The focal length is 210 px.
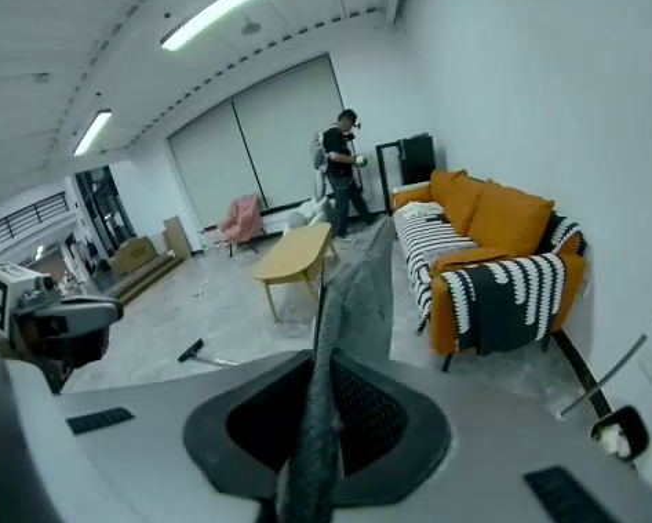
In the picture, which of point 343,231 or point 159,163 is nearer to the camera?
point 343,231

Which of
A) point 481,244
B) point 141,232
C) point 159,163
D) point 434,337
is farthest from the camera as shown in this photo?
point 141,232

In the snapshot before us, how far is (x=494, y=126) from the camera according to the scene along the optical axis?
1.00m

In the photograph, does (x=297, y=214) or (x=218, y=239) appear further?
(x=218, y=239)

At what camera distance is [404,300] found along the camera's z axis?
1450 millimetres

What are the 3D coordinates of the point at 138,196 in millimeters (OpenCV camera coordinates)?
(-4605, -1554, 3901)

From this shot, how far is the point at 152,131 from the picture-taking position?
303.7cm

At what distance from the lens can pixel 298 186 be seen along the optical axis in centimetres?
337.4

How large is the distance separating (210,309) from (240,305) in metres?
0.40

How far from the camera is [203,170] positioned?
347.2cm

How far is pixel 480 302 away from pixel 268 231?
352.6cm

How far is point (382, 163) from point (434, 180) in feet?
1.77

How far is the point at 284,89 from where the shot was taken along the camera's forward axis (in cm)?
259.4

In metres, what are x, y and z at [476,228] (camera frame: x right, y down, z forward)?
(0.880, -0.185, 1.067)

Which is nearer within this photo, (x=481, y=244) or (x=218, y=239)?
(x=481, y=244)

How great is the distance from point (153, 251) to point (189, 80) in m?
3.98

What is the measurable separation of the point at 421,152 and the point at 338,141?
0.93 m

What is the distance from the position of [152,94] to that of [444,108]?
3902 mm

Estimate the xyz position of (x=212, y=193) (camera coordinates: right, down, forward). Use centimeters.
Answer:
(-223.9, -132.9, 368.4)

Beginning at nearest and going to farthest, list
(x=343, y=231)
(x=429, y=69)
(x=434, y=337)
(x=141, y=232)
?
(x=434, y=337)
(x=429, y=69)
(x=343, y=231)
(x=141, y=232)

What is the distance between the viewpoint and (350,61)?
214.3cm

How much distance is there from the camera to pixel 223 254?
12.055 feet

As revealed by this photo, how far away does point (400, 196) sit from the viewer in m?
1.91
